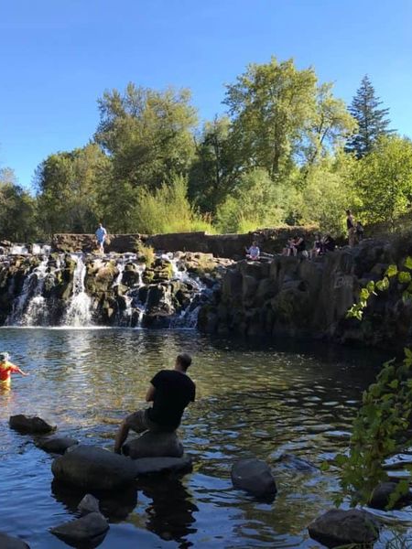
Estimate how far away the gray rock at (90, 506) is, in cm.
578.9
